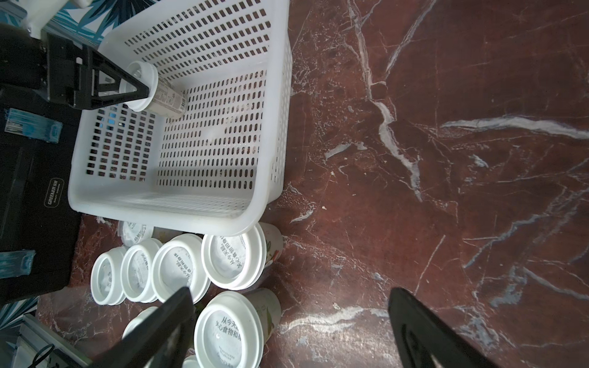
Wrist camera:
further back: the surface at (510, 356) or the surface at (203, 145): surface at (203, 145)
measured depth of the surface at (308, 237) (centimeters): 25.1
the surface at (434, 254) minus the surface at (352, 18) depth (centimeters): -7.2
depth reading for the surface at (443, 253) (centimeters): 19.4
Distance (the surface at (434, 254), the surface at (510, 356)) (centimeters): 8.3
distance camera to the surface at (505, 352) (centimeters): 16.8
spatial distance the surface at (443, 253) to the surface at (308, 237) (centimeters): 13.5
